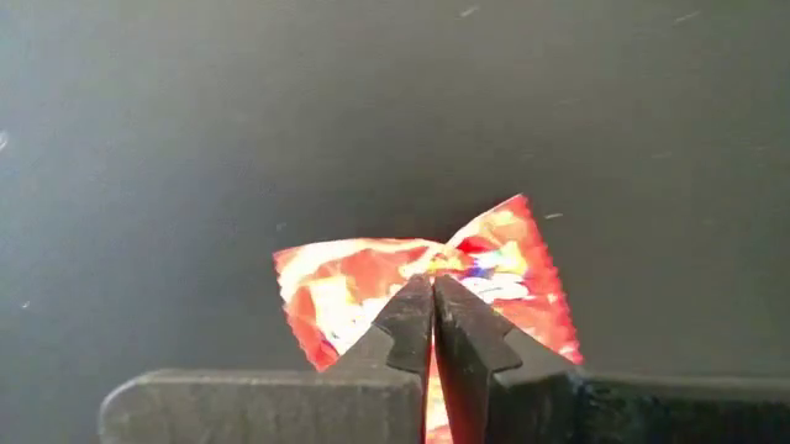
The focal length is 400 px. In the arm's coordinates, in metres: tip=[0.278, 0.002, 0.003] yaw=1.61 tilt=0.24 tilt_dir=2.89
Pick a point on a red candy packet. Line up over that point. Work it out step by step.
Red candy packet: at (341, 278)
Spot straight below the gripper: (427, 281)
Error right in the image ≈ -0.026 m
Error up in the image ≈ 0.003 m
Image right, in the arm's axes = (cos(yaw), sin(yaw)) = (cos(1.61), sin(1.61)) = (-0.039, 0.999)
Image up, in the arm's axes = (-sin(yaw), cos(yaw)) = (-0.999, -0.039)
Move = error right * image right + error up * image up = -0.026 * (-0.039, 0.999) + 0.003 * (-0.999, -0.039) = (-0.002, -0.026) m
Goal = tip + move = (0.278, 0.002) + (-0.002, -0.026) = (0.276, -0.024) m
Distance to move = sqrt((-0.002)^2 + (-0.026)^2) = 0.026 m
Lined up to begin with (within 0.02 m)? 0.026 >= 0.02, so no
